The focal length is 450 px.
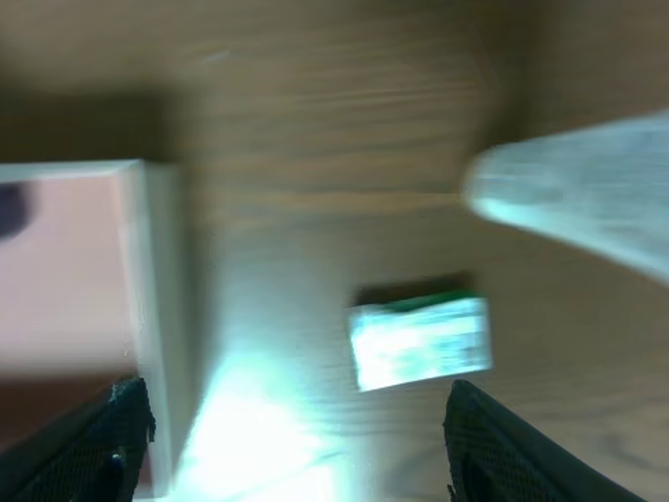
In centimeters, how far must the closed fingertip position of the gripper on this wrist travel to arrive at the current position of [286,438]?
27.7

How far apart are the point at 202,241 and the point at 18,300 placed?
0.144 m

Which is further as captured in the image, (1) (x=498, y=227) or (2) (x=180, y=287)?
(1) (x=498, y=227)

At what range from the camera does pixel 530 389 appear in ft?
1.182

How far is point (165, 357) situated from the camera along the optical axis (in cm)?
25.6

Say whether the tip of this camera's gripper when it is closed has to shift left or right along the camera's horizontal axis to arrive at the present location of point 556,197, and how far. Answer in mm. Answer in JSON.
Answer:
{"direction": "right", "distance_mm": 110}

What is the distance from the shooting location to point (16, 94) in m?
0.287

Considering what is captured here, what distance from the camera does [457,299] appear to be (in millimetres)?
321

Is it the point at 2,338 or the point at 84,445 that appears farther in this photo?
the point at 2,338

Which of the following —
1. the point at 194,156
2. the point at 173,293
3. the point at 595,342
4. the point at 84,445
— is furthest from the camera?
the point at 595,342

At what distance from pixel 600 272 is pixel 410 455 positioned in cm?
19.8

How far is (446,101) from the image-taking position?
319mm

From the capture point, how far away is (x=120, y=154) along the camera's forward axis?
301mm

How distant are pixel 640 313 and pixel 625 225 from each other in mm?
225

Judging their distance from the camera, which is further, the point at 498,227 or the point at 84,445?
the point at 498,227

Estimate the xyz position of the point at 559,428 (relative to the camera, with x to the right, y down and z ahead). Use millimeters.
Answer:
(174, 138, 368)

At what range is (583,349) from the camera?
1.179ft

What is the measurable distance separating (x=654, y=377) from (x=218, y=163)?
0.366 meters

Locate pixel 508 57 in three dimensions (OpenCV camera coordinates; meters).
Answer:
(0.117, -0.132, 0.318)

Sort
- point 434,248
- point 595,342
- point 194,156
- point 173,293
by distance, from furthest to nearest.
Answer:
point 595,342
point 434,248
point 194,156
point 173,293

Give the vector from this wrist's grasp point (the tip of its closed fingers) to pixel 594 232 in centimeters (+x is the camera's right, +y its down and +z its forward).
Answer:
(11.4, -4.2, 9.7)

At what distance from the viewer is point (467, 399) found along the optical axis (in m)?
0.087

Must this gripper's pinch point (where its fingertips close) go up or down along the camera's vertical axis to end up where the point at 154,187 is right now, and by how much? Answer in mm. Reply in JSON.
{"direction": "up", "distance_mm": 73}

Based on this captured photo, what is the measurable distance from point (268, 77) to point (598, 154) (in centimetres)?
20.2

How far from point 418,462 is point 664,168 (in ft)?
0.908

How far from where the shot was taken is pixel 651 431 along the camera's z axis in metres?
0.376

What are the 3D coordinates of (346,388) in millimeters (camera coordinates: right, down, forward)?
(8, 104, 345)
